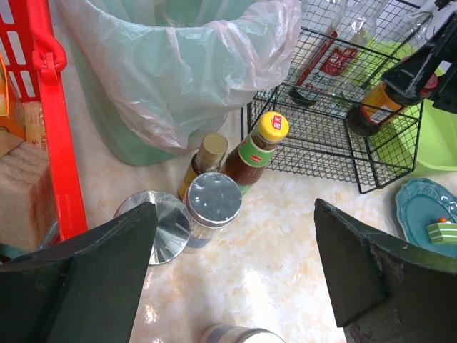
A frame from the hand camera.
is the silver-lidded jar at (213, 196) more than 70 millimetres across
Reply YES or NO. NO
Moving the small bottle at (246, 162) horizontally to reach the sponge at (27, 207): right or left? left
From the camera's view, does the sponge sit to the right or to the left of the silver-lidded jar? left
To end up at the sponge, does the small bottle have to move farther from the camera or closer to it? closer
